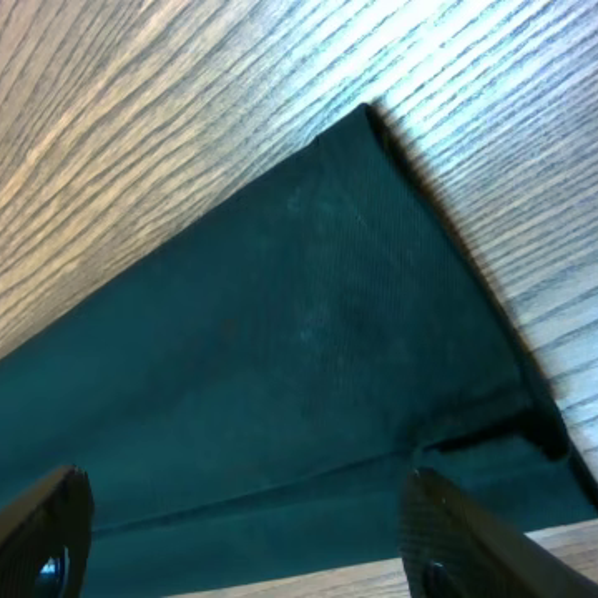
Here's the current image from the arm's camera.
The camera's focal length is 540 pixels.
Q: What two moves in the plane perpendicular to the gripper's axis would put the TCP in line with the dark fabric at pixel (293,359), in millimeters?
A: right: 20 millimeters; down: 45 millimeters
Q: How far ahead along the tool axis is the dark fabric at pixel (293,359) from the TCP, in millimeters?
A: 119 millimeters
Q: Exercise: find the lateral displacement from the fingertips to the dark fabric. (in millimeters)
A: right: 20 millimeters
